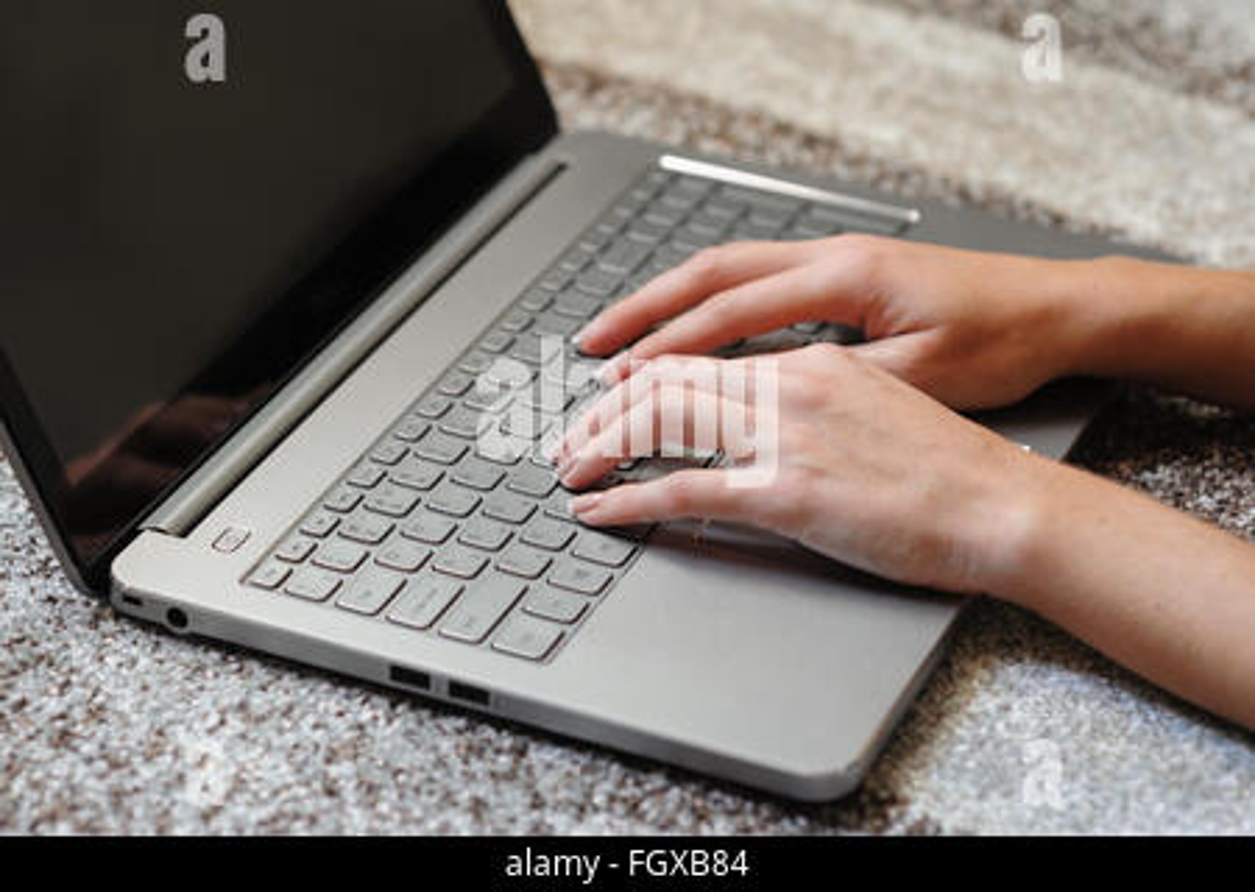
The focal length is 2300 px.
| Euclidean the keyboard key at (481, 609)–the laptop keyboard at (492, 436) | 108 mm |
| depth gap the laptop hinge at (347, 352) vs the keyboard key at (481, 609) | 133 mm |
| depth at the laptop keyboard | 940 mm |
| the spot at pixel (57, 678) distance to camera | 870 mm |
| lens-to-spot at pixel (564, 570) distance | 873 mm |
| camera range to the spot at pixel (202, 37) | 948 mm |
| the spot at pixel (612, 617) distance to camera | 851 mm |
